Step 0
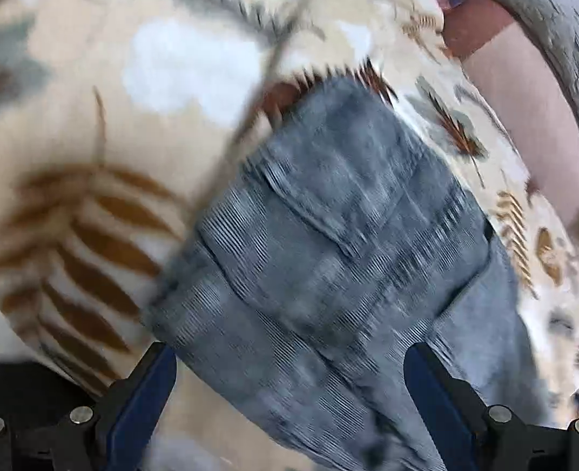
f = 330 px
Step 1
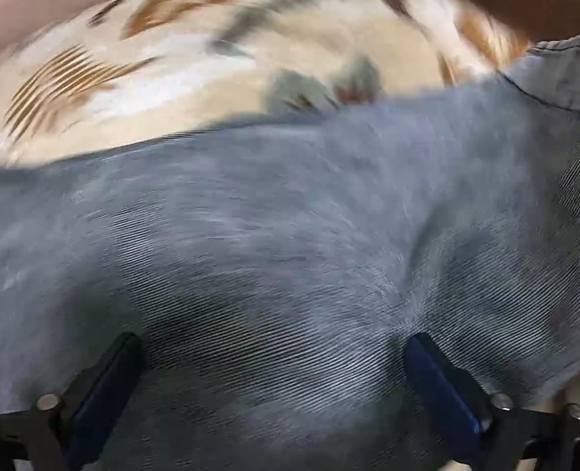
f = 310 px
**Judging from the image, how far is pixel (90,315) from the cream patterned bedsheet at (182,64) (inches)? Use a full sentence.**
Going straight from pixel (90,315) to the cream patterned bedsheet at (182,64) covers 7.4 inches.

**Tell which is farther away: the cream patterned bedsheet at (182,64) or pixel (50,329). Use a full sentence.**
From the camera's viewpoint, the farther of the cream patterned bedsheet at (182,64) and pixel (50,329) is the cream patterned bedsheet at (182,64).

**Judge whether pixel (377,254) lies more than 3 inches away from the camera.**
yes

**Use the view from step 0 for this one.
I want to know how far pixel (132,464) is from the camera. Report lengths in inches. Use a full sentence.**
From where the picture was taken, pixel (132,464) is about 2.5 inches away.

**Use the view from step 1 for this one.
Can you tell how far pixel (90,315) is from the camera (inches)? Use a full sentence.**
From the look of it, pixel (90,315) is 4.0 inches from the camera.

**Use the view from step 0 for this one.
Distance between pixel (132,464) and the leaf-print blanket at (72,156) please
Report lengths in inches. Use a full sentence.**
The actual distance between pixel (132,464) and the leaf-print blanket at (72,156) is close to 5.0 inches.

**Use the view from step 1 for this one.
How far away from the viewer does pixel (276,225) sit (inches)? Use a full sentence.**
The range from the camera to pixel (276,225) is 4.8 inches.

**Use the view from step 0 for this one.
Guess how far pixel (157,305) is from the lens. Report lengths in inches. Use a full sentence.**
From the lens, pixel (157,305) is about 4.8 inches away.

